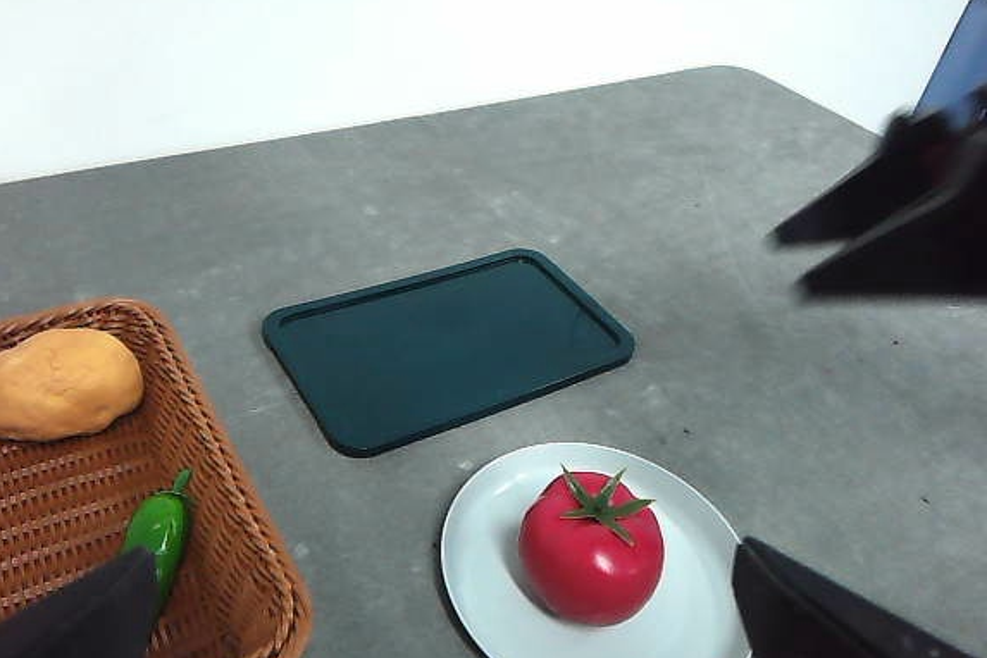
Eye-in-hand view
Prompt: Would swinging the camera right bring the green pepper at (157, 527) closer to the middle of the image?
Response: No.

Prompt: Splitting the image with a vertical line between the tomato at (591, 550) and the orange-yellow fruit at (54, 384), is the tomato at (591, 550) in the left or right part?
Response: Right.

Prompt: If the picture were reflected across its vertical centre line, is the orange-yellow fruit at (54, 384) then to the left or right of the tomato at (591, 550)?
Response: Right.

